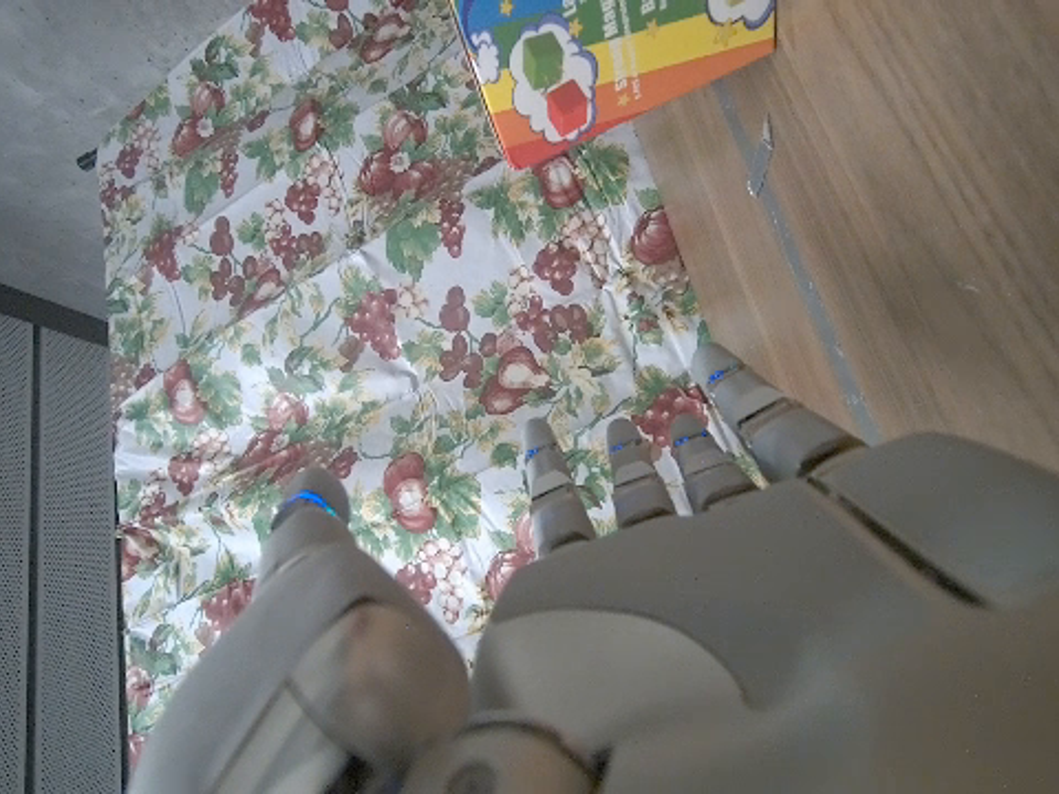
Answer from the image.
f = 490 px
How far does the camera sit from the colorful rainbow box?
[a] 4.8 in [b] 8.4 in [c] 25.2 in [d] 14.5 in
[b] 8.4 in
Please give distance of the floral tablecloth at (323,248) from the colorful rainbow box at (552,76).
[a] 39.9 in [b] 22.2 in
[b] 22.2 in
